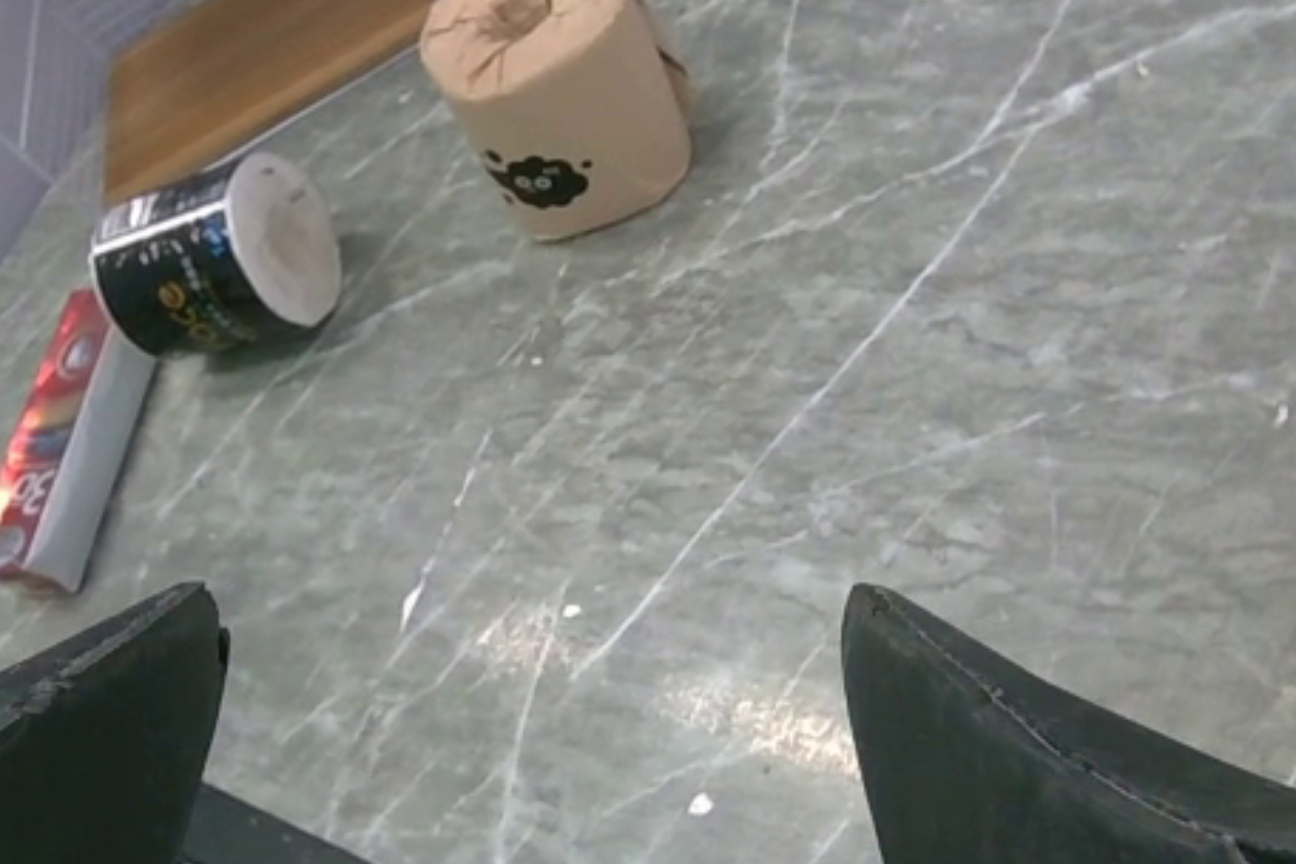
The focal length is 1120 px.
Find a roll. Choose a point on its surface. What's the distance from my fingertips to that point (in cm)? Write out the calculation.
Where the fingertips would meet: at (527, 613), depth ≈ 14.9 cm
Roll: at (549, 55), depth ≈ 51.0 cm
Ahead = object depth - fingertip depth = 51.0 - 14.9 = 36.1 cm
Right of the fingertips ≈ -0.3 cm
Down from the fingertips ≈ -21.0 cm
Distance = √(ahead² + right² + down²) = √(36.1² + (-0.3)² + (-21.0)²) = 41.8 cm
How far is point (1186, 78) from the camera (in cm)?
49.4
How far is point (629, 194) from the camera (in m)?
0.579
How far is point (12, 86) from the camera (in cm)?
87.1
